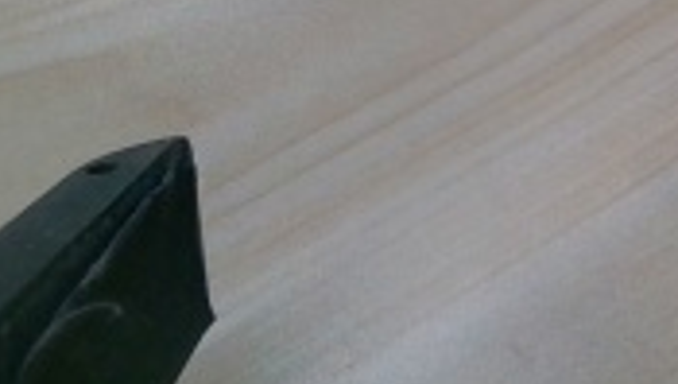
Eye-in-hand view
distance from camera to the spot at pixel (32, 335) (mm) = 68
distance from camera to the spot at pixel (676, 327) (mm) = 123
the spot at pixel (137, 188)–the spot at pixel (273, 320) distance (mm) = 45
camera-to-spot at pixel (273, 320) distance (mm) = 125
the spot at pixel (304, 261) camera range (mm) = 130
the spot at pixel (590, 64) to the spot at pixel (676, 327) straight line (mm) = 51
